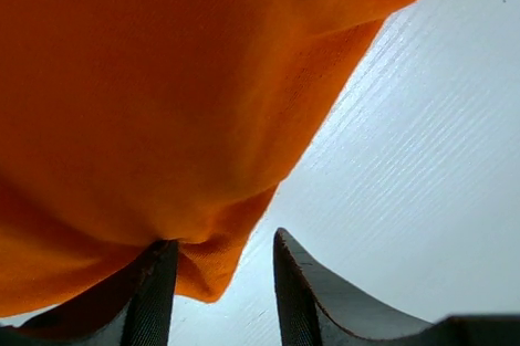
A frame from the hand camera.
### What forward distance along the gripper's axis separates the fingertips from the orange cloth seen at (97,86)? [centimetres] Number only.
1.2

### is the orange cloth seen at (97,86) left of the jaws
Yep

